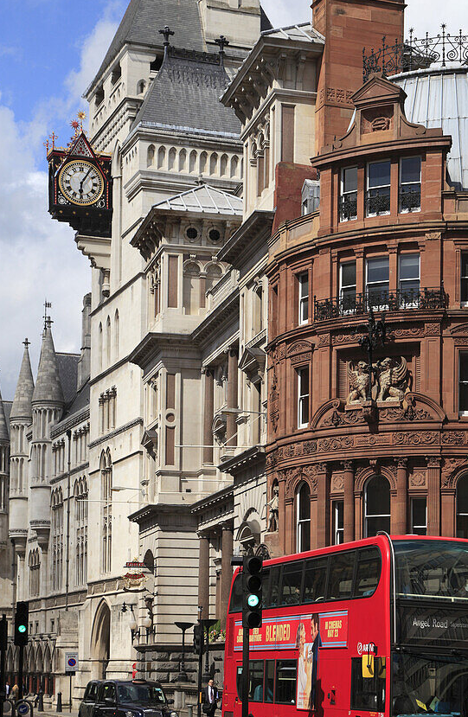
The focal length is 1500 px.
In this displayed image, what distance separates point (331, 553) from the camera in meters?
27.9

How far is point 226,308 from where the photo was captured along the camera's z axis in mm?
61598

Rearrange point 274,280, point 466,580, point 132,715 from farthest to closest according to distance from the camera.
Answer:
1. point 274,280
2. point 132,715
3. point 466,580

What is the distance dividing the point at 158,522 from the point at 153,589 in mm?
3485

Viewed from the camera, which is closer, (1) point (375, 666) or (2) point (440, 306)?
(1) point (375, 666)

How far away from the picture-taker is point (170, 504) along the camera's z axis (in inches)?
2707

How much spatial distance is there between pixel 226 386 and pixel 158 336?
530cm

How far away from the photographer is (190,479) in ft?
229

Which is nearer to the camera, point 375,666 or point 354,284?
point 375,666

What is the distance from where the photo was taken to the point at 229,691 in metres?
34.8

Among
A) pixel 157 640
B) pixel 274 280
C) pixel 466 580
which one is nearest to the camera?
pixel 466 580

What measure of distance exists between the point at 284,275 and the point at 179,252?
22.3 meters

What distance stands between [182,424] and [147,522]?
5.54 metres

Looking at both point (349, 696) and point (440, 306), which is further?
point (440, 306)

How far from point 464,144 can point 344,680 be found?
25181mm

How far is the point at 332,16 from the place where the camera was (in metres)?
53.7

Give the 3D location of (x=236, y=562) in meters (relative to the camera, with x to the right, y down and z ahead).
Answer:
(0.05, 3.93, 29.13)

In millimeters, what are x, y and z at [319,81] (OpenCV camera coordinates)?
(3061, -9896, 53509)

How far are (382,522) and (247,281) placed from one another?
45.6 ft

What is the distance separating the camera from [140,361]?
7490cm

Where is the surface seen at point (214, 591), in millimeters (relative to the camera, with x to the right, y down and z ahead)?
(-872, 10211, 66414)

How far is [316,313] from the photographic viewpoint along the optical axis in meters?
47.4

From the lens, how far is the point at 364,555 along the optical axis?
26.1m
